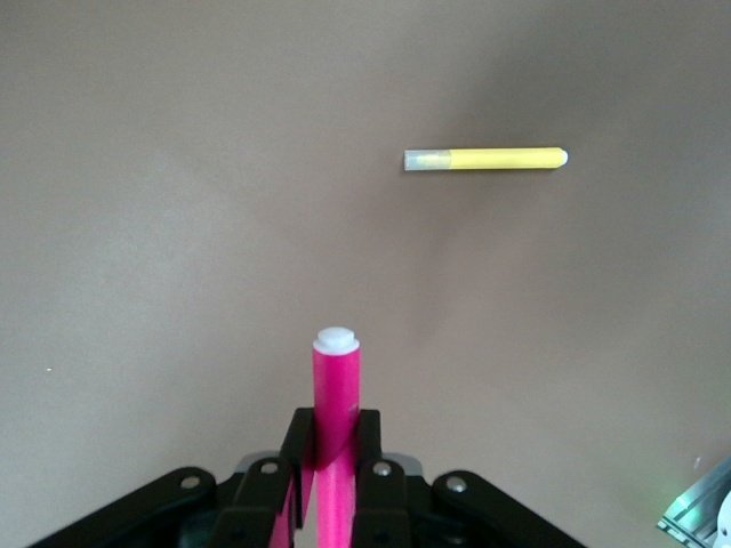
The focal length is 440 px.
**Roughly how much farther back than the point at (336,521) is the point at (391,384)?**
26.4 cm.

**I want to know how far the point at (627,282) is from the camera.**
41.3 cm.

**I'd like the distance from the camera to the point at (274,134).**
33.8 cm.

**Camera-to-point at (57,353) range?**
37.2 cm.

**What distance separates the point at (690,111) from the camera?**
36.9 cm.

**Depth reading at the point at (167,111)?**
32.5 cm.

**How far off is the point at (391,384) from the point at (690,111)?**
35.1 cm.

